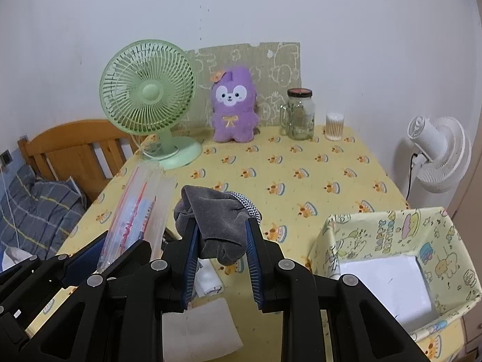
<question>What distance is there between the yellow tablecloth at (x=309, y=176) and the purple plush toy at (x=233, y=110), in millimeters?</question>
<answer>About 278 mm, straight-line.</answer>
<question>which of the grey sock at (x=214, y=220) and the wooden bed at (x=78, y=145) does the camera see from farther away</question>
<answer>The wooden bed is further.</answer>
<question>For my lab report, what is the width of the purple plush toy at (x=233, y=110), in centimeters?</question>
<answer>12.6 cm wide.</answer>
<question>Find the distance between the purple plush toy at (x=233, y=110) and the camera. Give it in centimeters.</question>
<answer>The camera is 57.6 cm from the purple plush toy at (x=233, y=110).</answer>
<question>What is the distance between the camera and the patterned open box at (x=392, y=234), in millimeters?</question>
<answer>Depth: 195 mm.</answer>
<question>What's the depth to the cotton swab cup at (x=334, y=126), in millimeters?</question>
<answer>540 mm or so.</answer>
